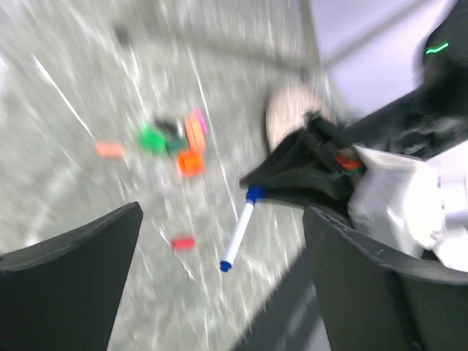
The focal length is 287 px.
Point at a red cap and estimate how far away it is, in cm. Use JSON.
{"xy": [183, 243], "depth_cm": 37.2}
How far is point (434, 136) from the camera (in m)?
0.21
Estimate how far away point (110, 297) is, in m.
0.11
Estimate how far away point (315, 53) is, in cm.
61.2
